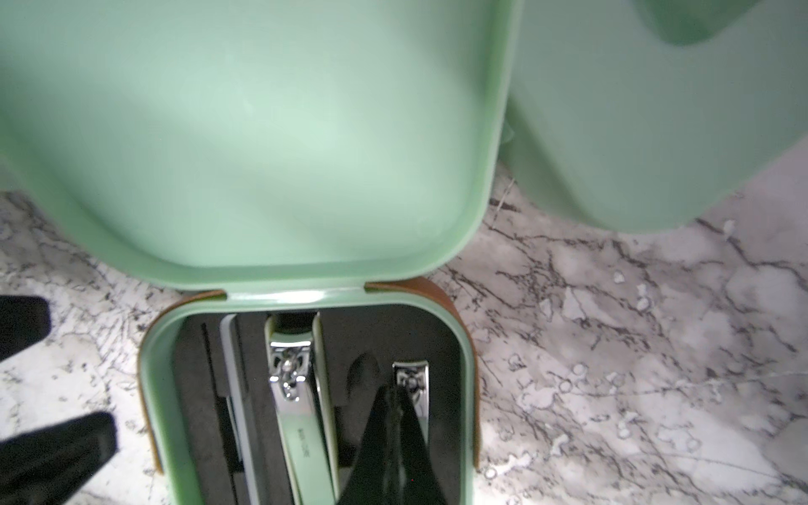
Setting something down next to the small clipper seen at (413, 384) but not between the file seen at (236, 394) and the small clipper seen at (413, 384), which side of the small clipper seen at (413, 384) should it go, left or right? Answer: right
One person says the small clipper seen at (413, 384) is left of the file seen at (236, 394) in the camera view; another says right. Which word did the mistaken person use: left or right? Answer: left
